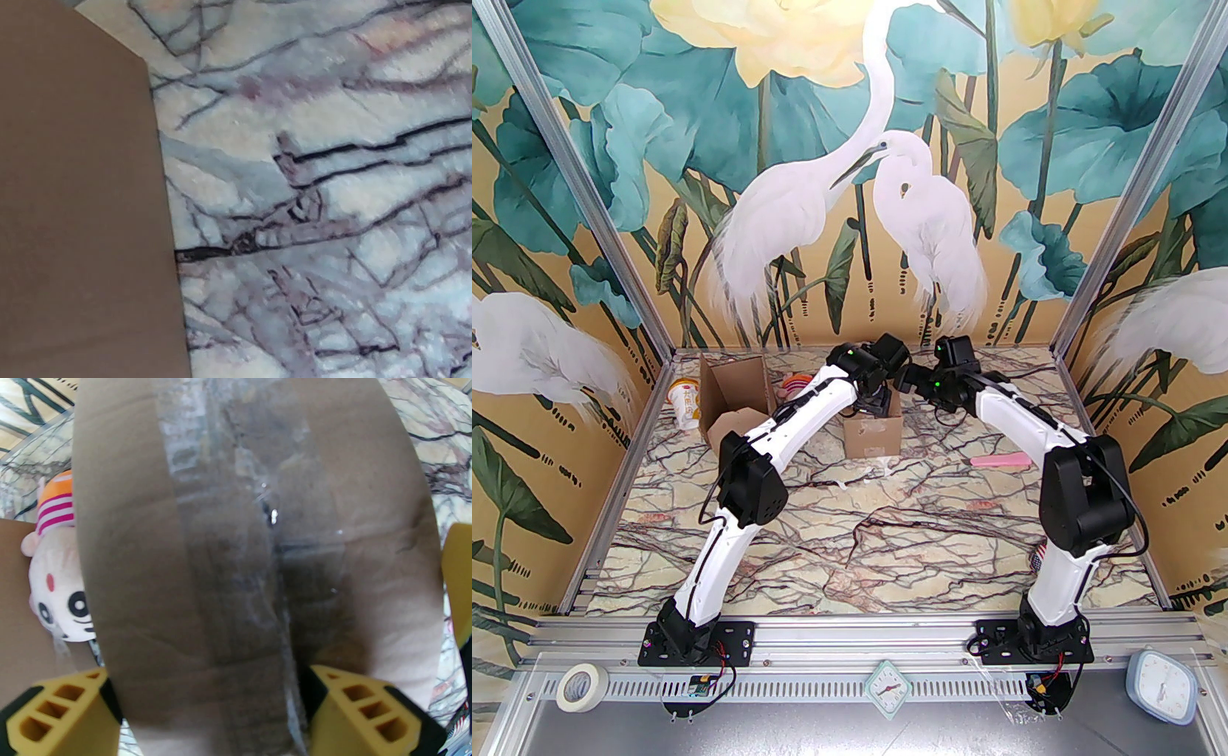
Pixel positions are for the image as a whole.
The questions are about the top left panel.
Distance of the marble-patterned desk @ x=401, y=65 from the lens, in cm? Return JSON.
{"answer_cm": 22.6}

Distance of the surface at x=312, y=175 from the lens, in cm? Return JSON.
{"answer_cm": 23.3}

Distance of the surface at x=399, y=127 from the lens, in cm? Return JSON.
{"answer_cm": 22.4}

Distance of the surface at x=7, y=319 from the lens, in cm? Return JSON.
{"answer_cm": 13.1}

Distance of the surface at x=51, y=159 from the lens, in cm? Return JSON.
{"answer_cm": 16.3}

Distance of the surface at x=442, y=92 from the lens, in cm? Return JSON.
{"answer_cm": 21.9}

